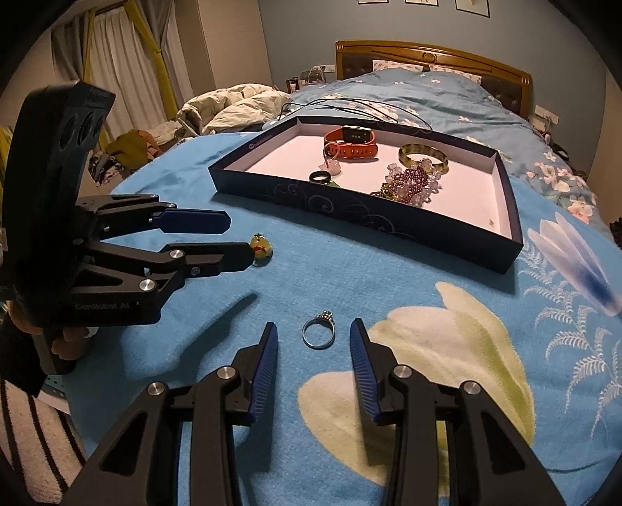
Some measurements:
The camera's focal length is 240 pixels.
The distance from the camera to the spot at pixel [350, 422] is 96 mm.
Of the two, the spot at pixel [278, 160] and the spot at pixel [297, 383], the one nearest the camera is the spot at pixel [297, 383].
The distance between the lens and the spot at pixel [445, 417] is 62 mm.
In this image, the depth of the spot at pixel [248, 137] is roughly 349 mm.
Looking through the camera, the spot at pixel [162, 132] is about 1583 mm away.
